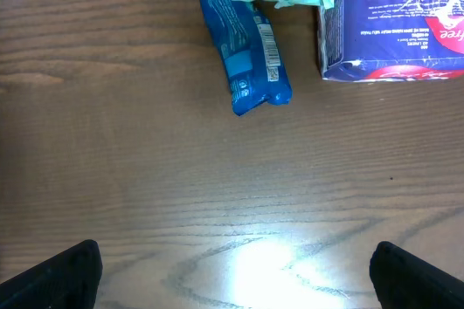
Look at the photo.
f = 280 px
If I'm looking through this camera, how far away is the purple box at [391, 39]?
The depth is 207 millimetres.
Which direction along the image's vertical axis must the gripper shift to point at the blue packet at [240, 27]?
In the picture, up.
Is the barcode at [265, 30] higher or lower than the gripper's aim point in the wrist camera, and by what distance?
The barcode at [265, 30] is 63 millimetres up.
How far to the side of the end effector does the blue packet at [240, 27] lie?
About 6 millimetres to the right, I think.
If I wanted my jaws lined up with the purple box at [391, 39], how far would I slide sideways?
My estimate is 117 millimetres to the right.
